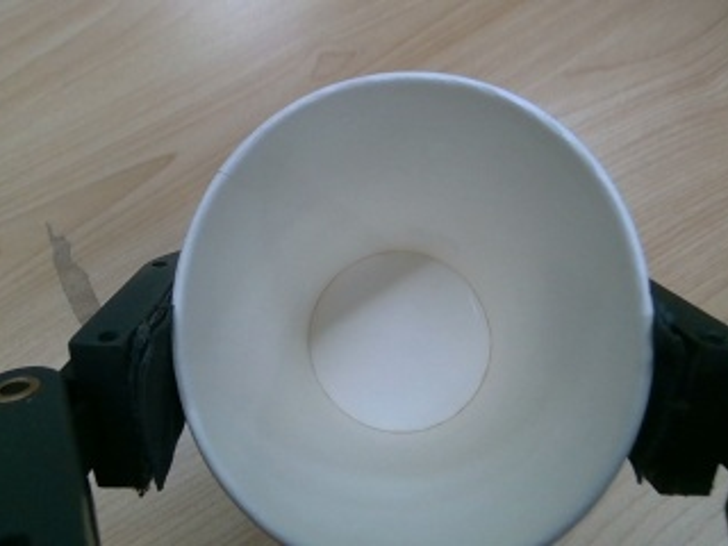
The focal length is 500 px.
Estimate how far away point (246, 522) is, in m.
0.147
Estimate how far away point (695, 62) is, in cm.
19.9
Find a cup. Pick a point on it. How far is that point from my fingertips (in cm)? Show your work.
Where the fingertips would meet: pixel (374, 282), depth ≈ 11.2 cm
Cup: pixel (410, 331), depth ≈ 12.6 cm
Ahead = object depth − fingertip depth = 12.6 − 11.2 = 1.4 cm
Right of the fingertips ≈ 1.1 cm
Down from the fingertips ≈ 1.3 cm
Total distance = √(ahead² + right² + down²) = √(1.4² + 1.1² + 1.3²) = 2.2 cm
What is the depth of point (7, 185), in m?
0.184
